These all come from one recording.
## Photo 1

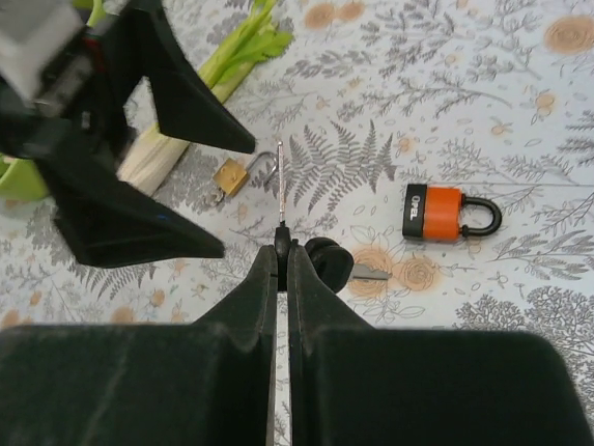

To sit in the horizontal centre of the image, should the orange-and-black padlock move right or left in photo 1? Left
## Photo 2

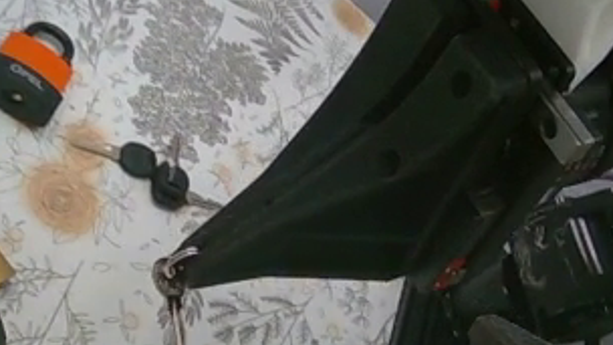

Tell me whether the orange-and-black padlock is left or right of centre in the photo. Left
